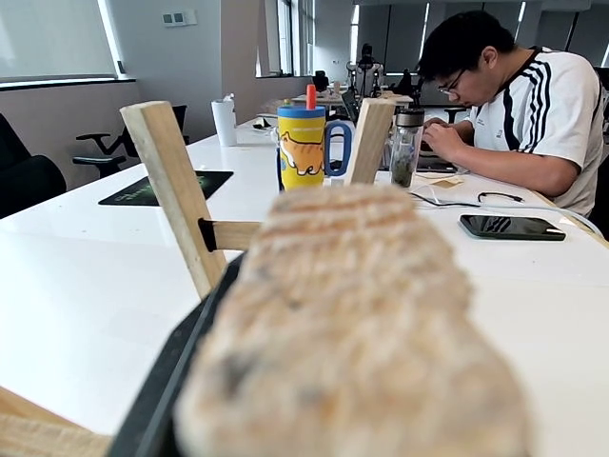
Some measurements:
The camera is separated from the surface at <567, 176> by 64cm.
Relative to the camera, the surface at <71, 317> sits at a depth of 33cm.
Measured in 3D, the distance from the surface at <318, 316> to the surface at <114, 359> is 31cm.
